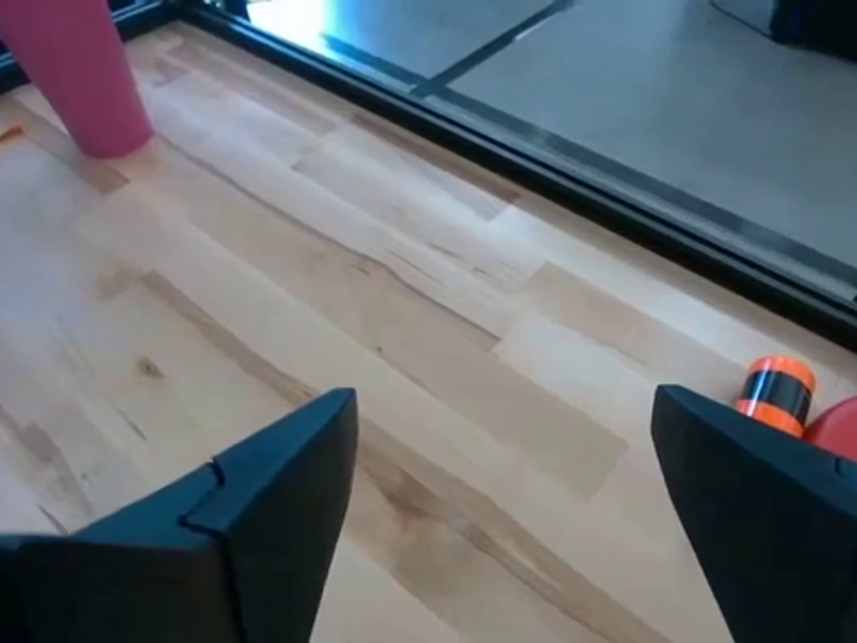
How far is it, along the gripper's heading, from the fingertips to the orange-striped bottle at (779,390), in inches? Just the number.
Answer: 6.9
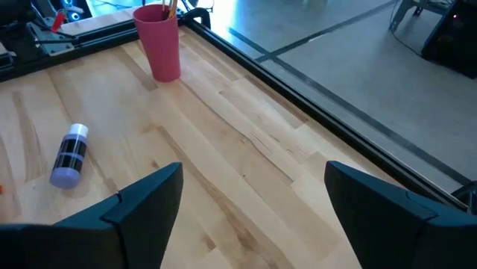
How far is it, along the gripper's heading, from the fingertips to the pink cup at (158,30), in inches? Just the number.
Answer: 14.0
